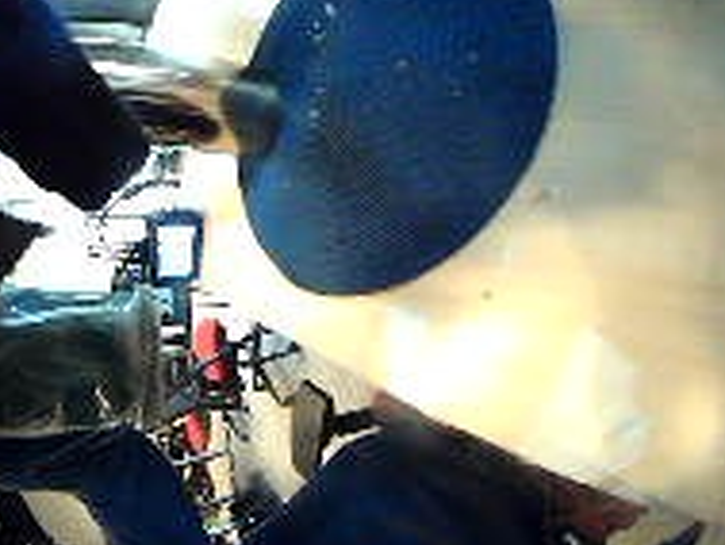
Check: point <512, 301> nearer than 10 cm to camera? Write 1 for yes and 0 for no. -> 0
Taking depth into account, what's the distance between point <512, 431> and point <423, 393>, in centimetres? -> 6.4
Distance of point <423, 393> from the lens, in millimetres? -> 198
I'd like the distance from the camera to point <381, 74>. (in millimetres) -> 172
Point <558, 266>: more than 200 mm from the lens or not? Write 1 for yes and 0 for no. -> 0
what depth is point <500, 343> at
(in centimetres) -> 15.8
